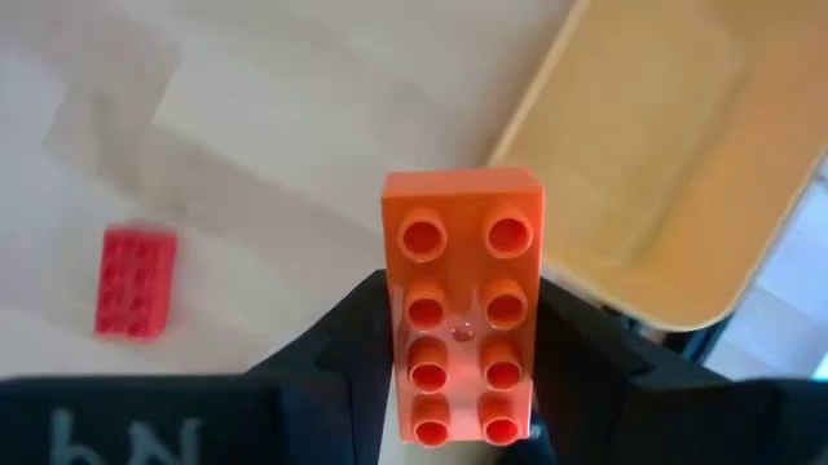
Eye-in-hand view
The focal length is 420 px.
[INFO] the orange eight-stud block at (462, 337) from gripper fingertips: 2 cm
